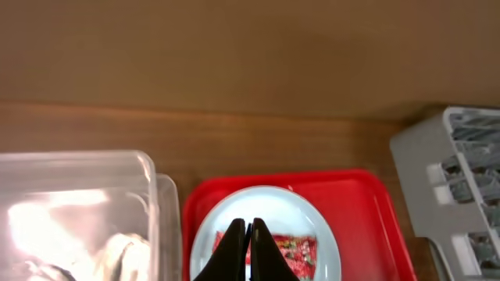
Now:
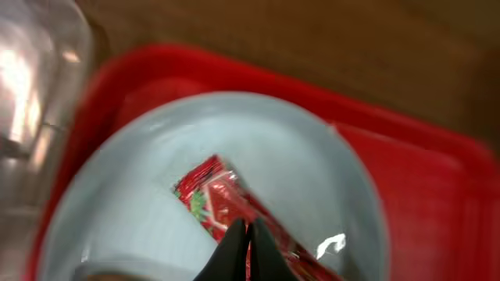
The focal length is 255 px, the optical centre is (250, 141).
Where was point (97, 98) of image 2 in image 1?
[188, 213]
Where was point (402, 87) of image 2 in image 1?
[317, 155]
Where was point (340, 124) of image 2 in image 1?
[293, 186]
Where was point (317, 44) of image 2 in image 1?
[269, 152]
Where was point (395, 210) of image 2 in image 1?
[336, 216]
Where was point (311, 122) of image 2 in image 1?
[278, 191]
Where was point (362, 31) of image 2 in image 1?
[288, 137]
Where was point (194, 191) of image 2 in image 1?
hidden
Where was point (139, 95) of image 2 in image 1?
[201, 205]
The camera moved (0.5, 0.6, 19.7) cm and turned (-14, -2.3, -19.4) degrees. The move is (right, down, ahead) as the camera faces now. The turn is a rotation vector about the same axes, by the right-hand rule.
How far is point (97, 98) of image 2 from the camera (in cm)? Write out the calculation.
Same point in image 1: (188, 213)
Lens distortion: small
Corrected for the turn = (188, 213) rotated by (14, 2.3, 19.4) degrees = (191, 128)
Parallax in x = 191 - 97 = 94 px
Pixels from centre = 191 - 250 = -59 px
Depth = (focal length * move right - pixels from centre * move ahead) / parallax = (255 * 0.5 - (-59) * 19.7) / 94 = (127.5 - (-1162.3)) / 94 = 1289.8 / 94 = 13.7 cm
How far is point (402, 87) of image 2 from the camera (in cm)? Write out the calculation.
Same point in image 1: (317, 155)
Lens distortion: small
Corrected for the turn = (317, 155) rotated by (14, 2.3, 19.4) degrees = (330, 117)
Parallax in x = 330 - 402 = -72 px
Pixels from centre = 330 - 250 = 80 px
Depth = (focal length * move right - pixels from centre * move ahead) / parallax = (255 * 0.5 - 80 * 19.7) / (-72) = (127.5 - 1576) / (-72) = -1448.5 / (-72) = 20.1 cm
